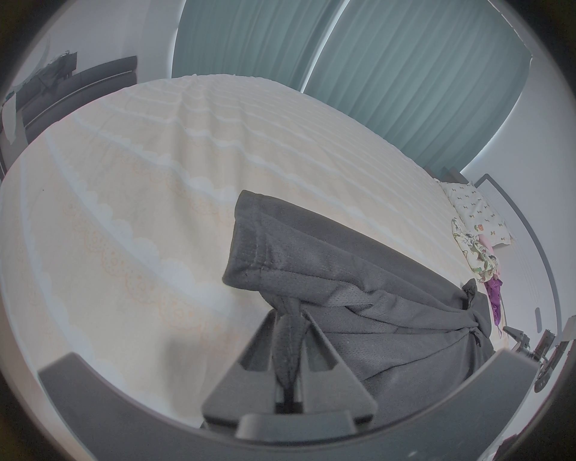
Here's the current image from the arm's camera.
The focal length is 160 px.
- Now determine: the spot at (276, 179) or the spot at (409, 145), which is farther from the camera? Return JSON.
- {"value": "spot at (409, 145)"}
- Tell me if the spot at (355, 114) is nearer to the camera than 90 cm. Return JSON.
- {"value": false}
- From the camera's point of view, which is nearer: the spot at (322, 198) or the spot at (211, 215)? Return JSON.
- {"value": "spot at (211, 215)"}
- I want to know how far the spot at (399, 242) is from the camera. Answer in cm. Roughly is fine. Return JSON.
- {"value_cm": 19}
